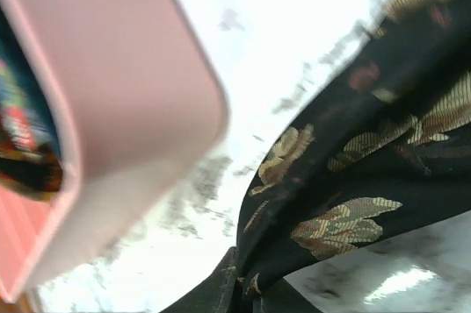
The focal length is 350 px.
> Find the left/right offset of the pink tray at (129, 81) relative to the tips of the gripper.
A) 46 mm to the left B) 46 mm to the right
A) 46 mm to the left
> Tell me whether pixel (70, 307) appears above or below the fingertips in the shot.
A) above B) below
B) below
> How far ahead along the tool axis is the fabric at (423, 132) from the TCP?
13 mm
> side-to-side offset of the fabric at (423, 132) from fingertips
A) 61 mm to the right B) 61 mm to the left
A) 61 mm to the right
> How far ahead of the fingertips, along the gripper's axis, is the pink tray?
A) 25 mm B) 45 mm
B) 45 mm
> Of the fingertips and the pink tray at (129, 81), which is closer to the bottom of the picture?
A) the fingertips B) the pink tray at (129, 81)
A) the fingertips
